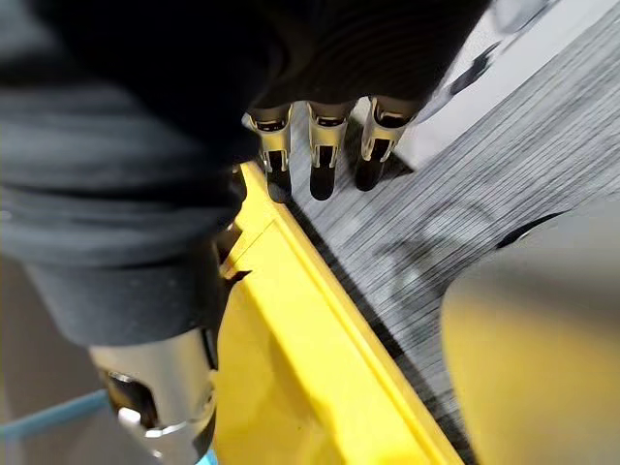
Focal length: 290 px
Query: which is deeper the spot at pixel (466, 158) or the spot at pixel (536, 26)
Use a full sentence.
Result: From the camera's viewpoint, the farther of the spot at pixel (466, 158) and the spot at pixel (536, 26) is the spot at pixel (466, 158).
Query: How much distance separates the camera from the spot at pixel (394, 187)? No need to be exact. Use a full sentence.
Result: The spot at pixel (394, 187) sits 59 cm from the camera.
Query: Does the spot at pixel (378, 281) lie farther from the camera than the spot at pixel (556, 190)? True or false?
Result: True
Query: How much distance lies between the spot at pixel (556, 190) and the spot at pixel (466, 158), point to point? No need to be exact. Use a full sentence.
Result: From the spot at pixel (556, 190) to the spot at pixel (466, 158) it is 14 cm.
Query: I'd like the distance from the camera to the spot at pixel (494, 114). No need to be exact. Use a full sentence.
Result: Along the camera's viewing axis, the spot at pixel (494, 114) is 48 cm out.
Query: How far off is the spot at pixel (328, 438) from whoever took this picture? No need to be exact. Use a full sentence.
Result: From where the picture was taken, the spot at pixel (328, 438) is about 47 cm away.
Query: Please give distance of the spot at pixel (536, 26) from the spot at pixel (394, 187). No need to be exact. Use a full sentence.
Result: Taking depth into account, the spot at pixel (536, 26) and the spot at pixel (394, 187) are 30 cm apart.
